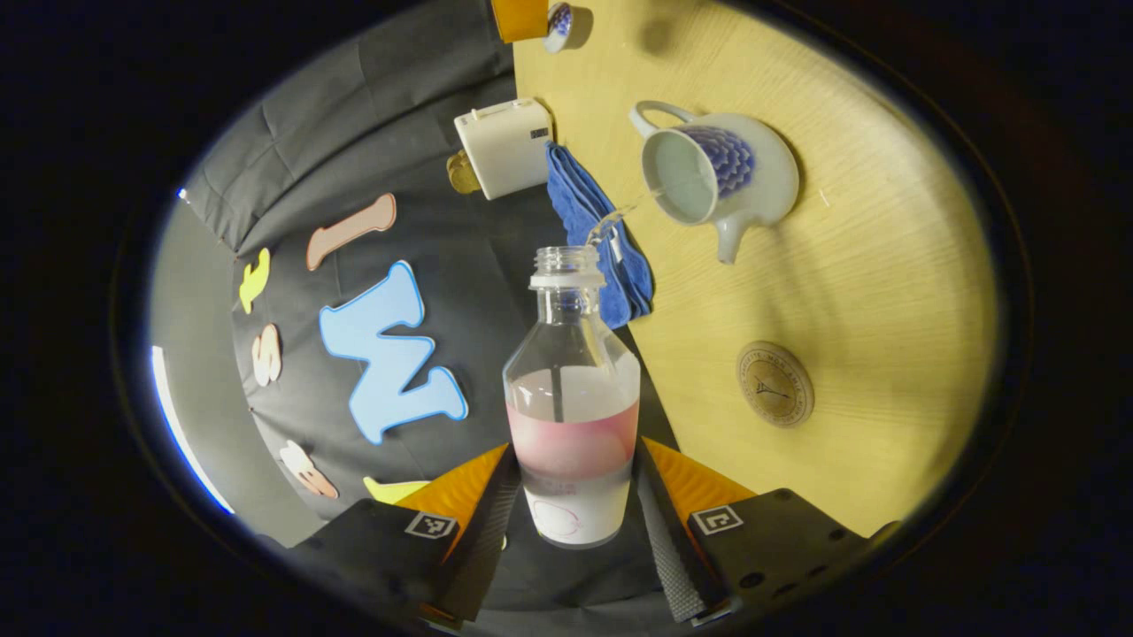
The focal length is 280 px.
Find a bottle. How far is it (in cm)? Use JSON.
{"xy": [572, 370], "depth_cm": 9.7}
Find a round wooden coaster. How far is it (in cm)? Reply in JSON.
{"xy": [776, 387], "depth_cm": 19.7}
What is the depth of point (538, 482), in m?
0.105
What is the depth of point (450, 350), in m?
0.491
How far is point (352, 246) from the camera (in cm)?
49.6
